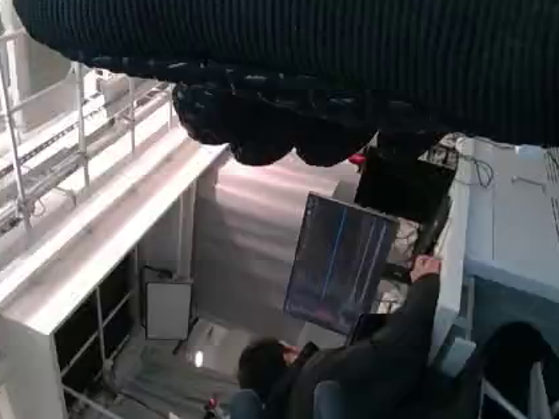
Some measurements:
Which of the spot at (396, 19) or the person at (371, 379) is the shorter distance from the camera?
The spot at (396, 19)
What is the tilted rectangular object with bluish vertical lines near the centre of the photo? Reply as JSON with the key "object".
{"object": "monitor"}
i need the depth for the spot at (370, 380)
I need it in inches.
41.1 in
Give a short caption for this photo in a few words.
Person in dark clothing beside a computer screen
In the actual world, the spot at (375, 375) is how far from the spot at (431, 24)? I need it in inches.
41.5 in
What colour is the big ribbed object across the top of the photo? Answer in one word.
Black
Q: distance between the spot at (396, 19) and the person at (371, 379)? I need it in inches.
41.5 in
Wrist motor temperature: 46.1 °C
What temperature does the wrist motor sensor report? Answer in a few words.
46.1 °C
